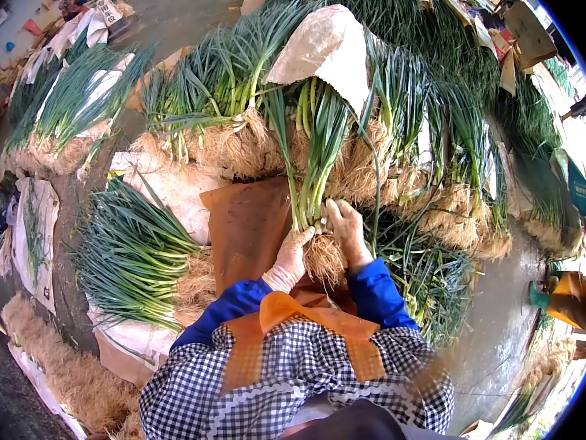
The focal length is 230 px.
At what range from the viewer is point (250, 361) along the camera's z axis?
231mm

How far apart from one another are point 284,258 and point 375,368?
26.9cm

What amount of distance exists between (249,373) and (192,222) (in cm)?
76.7

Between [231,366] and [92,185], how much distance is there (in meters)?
1.364

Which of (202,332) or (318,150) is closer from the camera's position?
(202,332)

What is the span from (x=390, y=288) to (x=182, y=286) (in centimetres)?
66.0

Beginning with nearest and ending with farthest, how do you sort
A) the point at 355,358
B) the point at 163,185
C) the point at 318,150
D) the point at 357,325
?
1. the point at 355,358
2. the point at 357,325
3. the point at 318,150
4. the point at 163,185

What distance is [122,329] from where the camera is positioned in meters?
0.753

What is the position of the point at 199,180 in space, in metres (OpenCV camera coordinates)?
(-0.379, -0.163, 0.851)

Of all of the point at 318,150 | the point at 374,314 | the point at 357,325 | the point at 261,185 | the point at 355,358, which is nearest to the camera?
the point at 355,358

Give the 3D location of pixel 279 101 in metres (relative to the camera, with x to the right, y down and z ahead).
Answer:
(-0.029, -0.294, 0.501)

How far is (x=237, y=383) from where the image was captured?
201 millimetres

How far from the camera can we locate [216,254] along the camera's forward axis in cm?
55.4

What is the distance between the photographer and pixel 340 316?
35.3 centimetres

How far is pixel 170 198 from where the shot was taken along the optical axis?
0.866 meters

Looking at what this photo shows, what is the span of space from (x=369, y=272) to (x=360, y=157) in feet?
0.927

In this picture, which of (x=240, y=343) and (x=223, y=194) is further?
(x=223, y=194)

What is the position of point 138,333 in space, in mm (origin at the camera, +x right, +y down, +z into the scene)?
(-700, 526, 752)

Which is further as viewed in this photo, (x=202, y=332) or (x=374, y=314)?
(x=374, y=314)

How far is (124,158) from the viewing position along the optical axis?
92.2 cm

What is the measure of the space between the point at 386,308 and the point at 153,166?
1.062 m

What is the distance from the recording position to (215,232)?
0.572 metres

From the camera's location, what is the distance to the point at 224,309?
1.307ft
